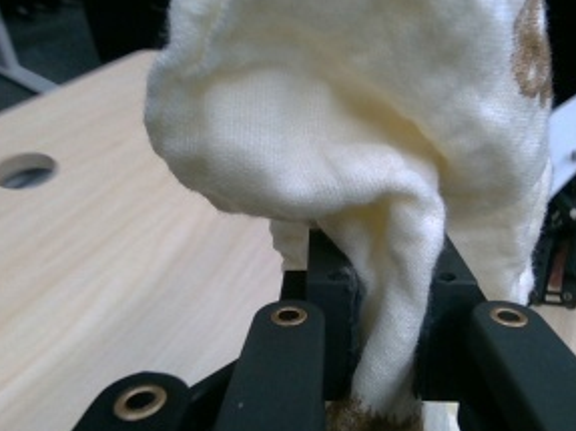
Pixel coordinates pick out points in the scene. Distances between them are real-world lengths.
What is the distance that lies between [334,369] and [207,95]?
0.055 meters

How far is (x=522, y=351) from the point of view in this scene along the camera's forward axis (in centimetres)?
5.9

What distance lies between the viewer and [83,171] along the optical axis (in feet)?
1.350

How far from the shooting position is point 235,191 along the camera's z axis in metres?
0.083

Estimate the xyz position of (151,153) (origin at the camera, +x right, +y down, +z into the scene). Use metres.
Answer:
(-0.131, -0.060, 0.440)

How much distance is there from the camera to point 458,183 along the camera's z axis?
8.3 cm

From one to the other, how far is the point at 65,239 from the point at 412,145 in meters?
0.339

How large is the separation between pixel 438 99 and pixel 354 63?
0.016 metres

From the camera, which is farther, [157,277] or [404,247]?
[157,277]

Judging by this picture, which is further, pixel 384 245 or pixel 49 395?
pixel 49 395

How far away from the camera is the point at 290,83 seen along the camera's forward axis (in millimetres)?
78

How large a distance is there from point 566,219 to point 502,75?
0.867 ft

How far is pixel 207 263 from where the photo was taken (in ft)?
1.156

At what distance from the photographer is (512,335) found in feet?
0.205

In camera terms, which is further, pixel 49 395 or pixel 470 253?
pixel 49 395

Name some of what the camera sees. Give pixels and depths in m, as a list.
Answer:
- cloth (380, 151): 0.078 m

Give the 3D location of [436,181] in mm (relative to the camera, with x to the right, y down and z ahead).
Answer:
(28, -7, 81)

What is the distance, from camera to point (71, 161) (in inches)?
16.53
